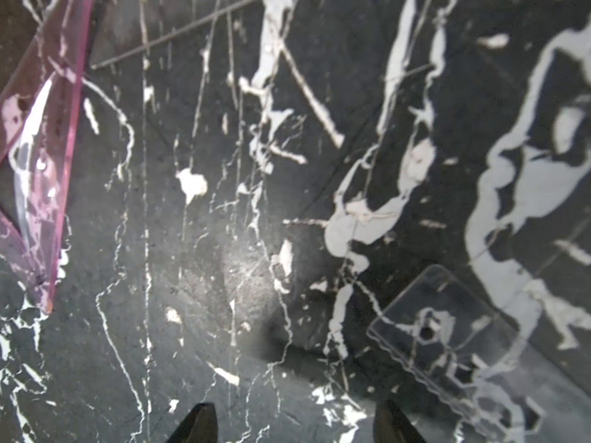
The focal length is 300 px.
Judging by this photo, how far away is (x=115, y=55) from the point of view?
0.351 feet

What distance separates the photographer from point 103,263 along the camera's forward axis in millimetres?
127

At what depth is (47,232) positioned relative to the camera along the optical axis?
0.13 m

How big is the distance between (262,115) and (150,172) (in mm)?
47

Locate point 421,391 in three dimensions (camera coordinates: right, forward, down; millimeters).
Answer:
(43, 100, 54)

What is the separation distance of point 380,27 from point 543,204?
2.43 inches

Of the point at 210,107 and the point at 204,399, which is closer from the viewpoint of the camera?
the point at 210,107

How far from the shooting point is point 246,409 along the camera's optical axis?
0.12m

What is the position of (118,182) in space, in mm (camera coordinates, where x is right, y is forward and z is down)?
(-67, 117, -13)

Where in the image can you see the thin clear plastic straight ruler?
(448, 340)

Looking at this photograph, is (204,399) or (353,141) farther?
(204,399)

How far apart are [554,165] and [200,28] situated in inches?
4.18

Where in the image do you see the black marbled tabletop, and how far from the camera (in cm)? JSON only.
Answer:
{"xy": [165, 260], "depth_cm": 11.8}

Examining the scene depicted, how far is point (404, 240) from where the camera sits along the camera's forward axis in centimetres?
9.3

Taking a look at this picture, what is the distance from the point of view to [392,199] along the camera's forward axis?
0.09 metres

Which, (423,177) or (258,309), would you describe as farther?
(258,309)

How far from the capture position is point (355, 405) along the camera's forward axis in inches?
4.27

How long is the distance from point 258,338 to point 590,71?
0.392 feet

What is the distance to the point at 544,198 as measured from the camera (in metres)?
0.08
